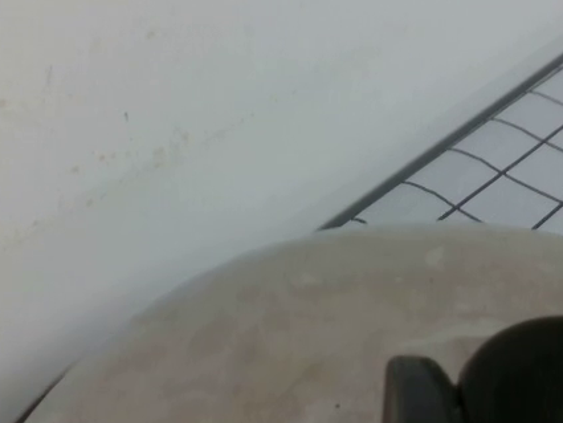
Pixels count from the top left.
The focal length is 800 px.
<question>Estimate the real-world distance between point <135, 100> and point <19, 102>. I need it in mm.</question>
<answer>47</answer>
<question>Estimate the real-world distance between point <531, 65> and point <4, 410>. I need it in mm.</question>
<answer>398</answer>
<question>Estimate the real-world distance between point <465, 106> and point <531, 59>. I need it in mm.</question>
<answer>78</answer>
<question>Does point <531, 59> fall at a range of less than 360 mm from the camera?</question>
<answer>No.</answer>
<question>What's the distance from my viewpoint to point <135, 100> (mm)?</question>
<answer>283</answer>
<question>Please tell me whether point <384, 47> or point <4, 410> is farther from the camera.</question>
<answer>point <384, 47></answer>
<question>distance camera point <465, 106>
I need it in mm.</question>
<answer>487</answer>
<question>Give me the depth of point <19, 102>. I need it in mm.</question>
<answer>247</answer>
